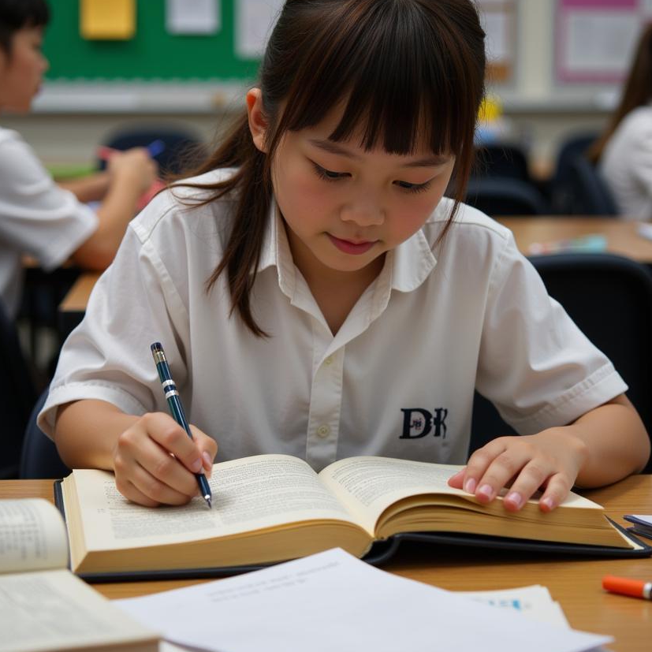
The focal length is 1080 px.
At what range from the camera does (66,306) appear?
5.68 ft

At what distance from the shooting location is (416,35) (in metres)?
1.07

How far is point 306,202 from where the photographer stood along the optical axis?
1125 mm

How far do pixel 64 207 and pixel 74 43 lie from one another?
10.4 ft

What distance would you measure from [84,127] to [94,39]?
419 mm

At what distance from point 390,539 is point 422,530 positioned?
27mm

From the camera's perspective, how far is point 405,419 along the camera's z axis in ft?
4.32

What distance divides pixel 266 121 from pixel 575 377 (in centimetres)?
47

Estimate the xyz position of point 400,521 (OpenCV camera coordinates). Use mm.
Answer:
(61, 160, 883)

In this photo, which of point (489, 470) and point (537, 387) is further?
point (537, 387)

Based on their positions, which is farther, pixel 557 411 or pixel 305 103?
pixel 557 411

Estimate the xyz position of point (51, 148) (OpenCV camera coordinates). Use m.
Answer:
(-1.34, -0.86, 5.25)

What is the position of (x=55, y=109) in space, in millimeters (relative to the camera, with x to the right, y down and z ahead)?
(-1281, -1023, 5104)

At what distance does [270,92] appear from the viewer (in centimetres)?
120

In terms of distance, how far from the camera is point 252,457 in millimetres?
1052

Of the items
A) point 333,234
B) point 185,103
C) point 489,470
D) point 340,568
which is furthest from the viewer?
point 185,103

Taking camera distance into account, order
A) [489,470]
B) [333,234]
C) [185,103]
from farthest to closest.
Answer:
[185,103] → [333,234] → [489,470]

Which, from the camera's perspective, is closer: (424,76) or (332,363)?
(424,76)

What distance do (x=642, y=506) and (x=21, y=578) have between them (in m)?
0.60

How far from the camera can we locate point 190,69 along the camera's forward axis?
524 centimetres

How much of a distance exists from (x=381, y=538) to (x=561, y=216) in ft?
12.0

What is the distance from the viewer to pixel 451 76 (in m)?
1.09

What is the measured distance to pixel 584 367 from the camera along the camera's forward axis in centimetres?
126
